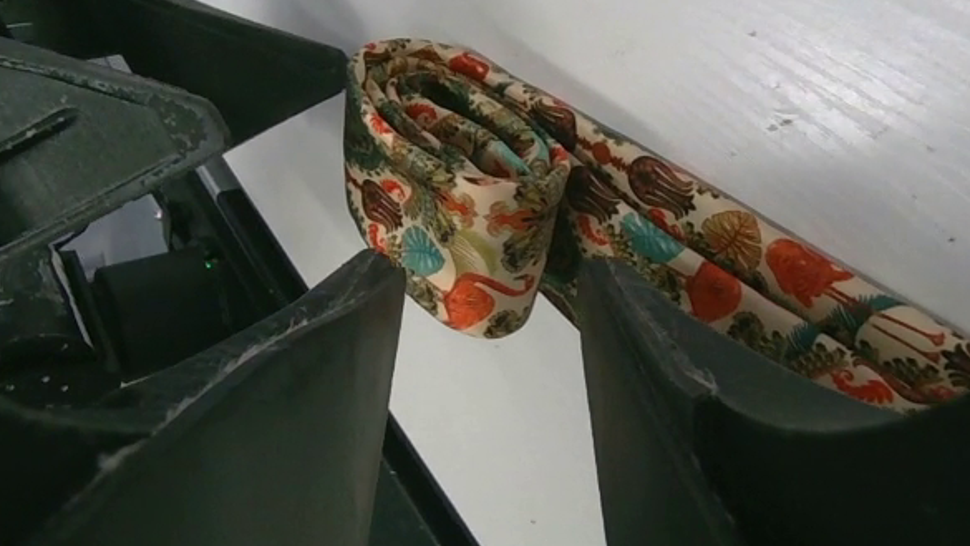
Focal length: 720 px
Question: I'd like the distance from the camera to the fabric located at (503, 188). Answer in a sentence.
Answer: The depth of the fabric located at (503, 188) is 15 centimetres.

